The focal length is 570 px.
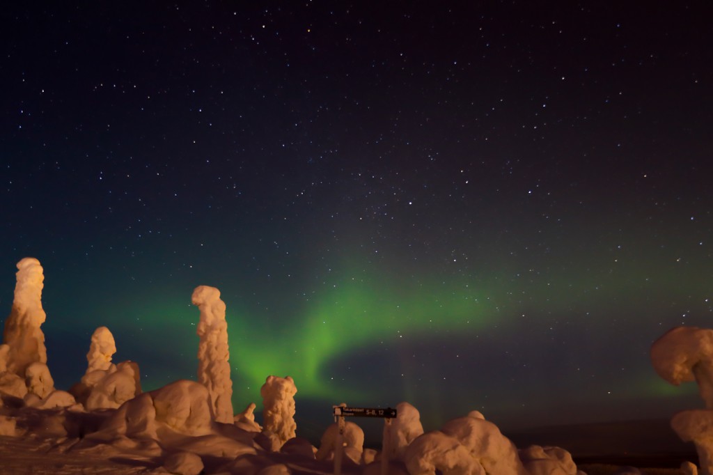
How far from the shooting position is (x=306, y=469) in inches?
754

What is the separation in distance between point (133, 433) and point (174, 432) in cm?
151

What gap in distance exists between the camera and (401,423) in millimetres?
26453

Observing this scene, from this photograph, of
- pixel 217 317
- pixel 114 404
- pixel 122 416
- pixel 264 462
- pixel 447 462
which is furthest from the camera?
pixel 217 317

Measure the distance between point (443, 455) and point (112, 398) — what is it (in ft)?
70.4

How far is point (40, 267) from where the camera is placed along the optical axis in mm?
39844

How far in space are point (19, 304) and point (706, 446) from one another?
3981 cm

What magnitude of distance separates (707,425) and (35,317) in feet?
128

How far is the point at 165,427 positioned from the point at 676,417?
1838 cm

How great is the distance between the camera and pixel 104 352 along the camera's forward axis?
4050cm

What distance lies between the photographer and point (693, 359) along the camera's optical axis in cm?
1850

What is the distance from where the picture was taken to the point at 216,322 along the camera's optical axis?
117 ft

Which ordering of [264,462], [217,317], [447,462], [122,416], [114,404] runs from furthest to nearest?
1. [217,317]
2. [114,404]
3. [122,416]
4. [264,462]
5. [447,462]

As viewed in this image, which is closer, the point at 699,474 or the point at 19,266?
the point at 699,474

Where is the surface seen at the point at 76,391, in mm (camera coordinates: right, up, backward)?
(-16453, -9013, -33188)

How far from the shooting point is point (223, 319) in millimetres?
36000

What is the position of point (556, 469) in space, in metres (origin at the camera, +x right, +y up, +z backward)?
(6.85, -7.95, -19.34)

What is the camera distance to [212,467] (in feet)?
60.6

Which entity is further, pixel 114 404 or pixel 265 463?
pixel 114 404

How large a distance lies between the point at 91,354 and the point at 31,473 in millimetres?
27262

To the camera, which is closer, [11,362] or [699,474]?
[699,474]

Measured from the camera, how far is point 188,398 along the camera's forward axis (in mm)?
22734

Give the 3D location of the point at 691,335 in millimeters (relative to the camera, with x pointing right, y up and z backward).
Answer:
(10934, -3191, -18438)
